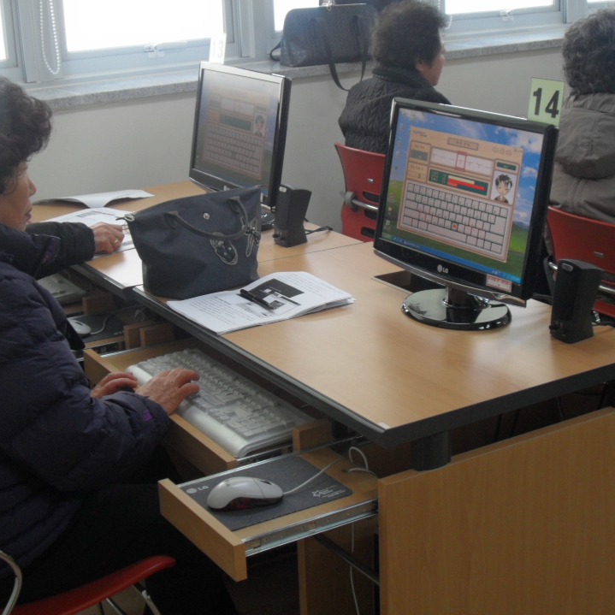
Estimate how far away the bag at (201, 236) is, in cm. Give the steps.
Edge pixels: (130, 234), (260, 234)
Physical size ≈ 25.9 cm
Size in the image = 260 - 130 = 130 px
Focal length ≈ 1260 px
Distance = focal length × physical size / size in the image = 1260 × 25.9 / 130 = 251.0 cm
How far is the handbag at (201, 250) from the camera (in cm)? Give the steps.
Edge pixels: (130, 234), (260, 234)
Physical size ≈ 26.0 cm
Size in the image = 260 - 130 = 130 px
Distance = focal length × physical size / size in the image = 1260 × 26.0 / 130 = 252.0 cm
